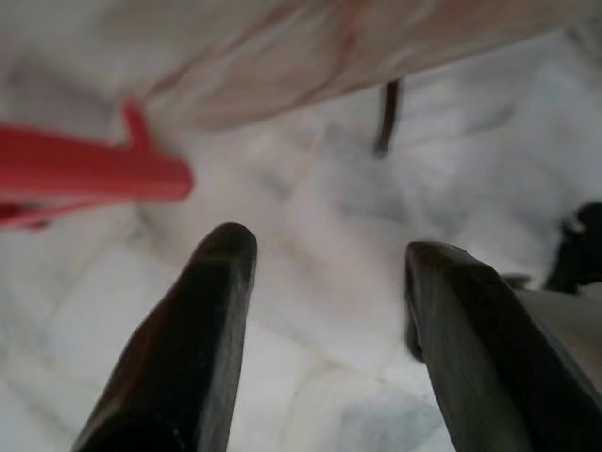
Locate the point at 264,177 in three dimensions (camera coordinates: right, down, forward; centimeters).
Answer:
(-6.6, -7.8, 64.5)

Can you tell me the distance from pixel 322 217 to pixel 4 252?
649 millimetres

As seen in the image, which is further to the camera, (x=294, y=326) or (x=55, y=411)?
(x=55, y=411)

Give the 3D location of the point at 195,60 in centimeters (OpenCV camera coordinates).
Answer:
(-5.9, -8.9, 20.8)

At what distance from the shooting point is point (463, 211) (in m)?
0.613

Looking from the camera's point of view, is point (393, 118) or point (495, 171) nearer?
point (393, 118)

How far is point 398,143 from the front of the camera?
0.613 metres

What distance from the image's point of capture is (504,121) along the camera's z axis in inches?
23.20

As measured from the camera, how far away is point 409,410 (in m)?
0.653

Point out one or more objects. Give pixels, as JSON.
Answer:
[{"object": "red bar", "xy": [84, 175]}]

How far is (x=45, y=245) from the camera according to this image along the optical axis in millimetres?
739

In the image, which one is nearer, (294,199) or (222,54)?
(222,54)

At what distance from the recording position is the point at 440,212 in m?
0.618

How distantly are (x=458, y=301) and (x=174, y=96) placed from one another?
0.235 meters

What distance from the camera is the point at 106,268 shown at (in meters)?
0.709

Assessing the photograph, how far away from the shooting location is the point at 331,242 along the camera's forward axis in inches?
25.35

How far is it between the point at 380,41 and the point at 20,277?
2.743 feet

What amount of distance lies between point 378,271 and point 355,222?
9.1cm
